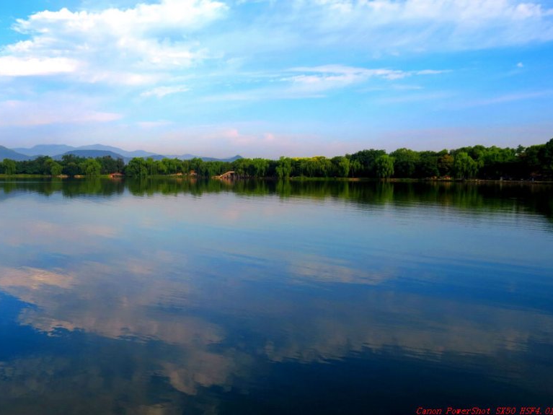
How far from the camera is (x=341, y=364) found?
631 cm

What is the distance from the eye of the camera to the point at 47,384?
5.56 m

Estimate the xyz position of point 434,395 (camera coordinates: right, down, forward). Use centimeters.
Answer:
(204, 244, 556)

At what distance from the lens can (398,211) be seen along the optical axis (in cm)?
2722

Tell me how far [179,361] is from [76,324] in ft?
8.29

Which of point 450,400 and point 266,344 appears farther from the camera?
point 266,344

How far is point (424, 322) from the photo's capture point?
7971 mm

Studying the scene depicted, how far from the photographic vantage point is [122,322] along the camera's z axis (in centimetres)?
763

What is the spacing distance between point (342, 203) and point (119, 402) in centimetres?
2869

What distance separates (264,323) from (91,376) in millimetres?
3102

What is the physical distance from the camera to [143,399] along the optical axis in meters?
5.29

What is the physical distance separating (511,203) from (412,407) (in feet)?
110

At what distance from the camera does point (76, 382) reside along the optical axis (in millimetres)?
5625

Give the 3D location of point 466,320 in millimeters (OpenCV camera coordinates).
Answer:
(3578, 2138, 8124)

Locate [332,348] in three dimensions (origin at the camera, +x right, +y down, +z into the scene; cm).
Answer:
(88, 227, 680)

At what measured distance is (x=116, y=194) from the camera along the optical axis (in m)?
44.1

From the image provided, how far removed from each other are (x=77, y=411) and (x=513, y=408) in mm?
5399

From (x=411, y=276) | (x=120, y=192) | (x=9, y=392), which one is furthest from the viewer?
(x=120, y=192)

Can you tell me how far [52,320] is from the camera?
7677 millimetres

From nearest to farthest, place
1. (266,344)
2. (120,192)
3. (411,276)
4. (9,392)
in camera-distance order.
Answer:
(9,392), (266,344), (411,276), (120,192)

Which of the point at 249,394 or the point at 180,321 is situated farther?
the point at 180,321

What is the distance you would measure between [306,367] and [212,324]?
7.17ft

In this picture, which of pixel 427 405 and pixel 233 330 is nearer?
pixel 427 405
